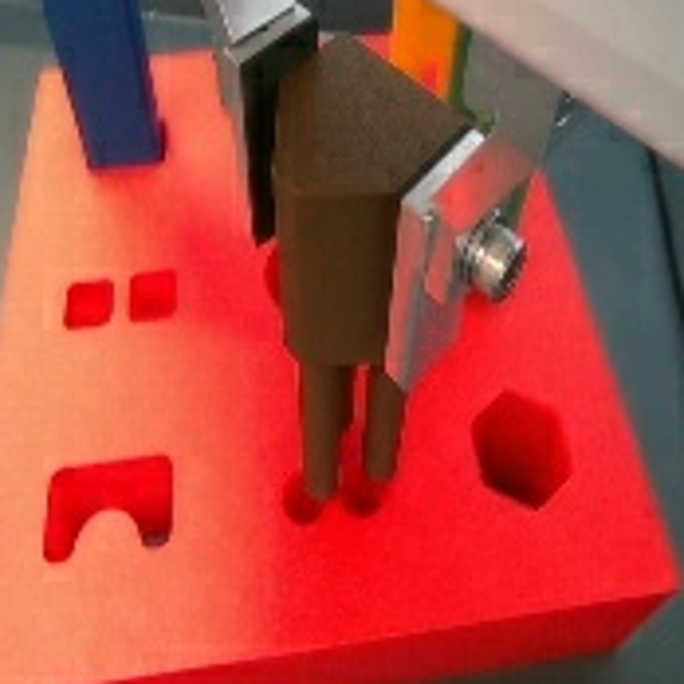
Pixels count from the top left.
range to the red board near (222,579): 0.190 m
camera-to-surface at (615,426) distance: 0.223 m
